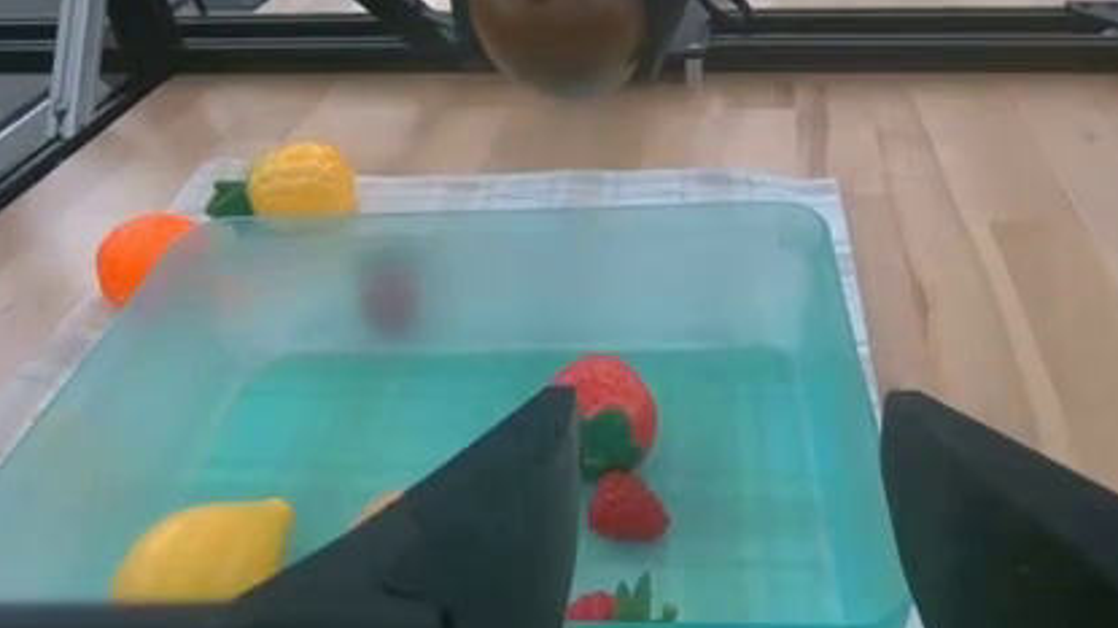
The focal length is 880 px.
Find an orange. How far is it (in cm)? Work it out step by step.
Position in the image: (136, 243)
Opposite edges: (100, 287), (167, 212)
Span in pixels = sqrt((167 - 100)^2 + (287 - 212)^2) = 101 px
True span: about 4.5 cm
Depth = focal length * true span / span in pixels = 880 * 4.5 / 101 = 39.2 cm
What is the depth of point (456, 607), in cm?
6.4
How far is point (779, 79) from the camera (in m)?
0.61
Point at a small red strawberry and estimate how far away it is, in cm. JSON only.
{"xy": [626, 510], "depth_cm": 29.1}
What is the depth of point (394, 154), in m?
0.54
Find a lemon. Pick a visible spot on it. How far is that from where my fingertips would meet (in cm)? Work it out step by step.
Where the fingertips would meet: at (721, 455), depth: about 10.9 cm
Lemon: at (303, 173), depth: about 43.9 cm
Forward = object depth - fingertip depth = 43.9 - 10.9 = 33.0 cm
Right of the fingertips: about -17.8 cm
Down from the fingertips: about -8.5 cm
Distance = sqrt(forward^2 + right^2 + down^2) = sqrt(33.0^2 + (-17.8)^2 + (-8.5)^2) = 38.4 cm
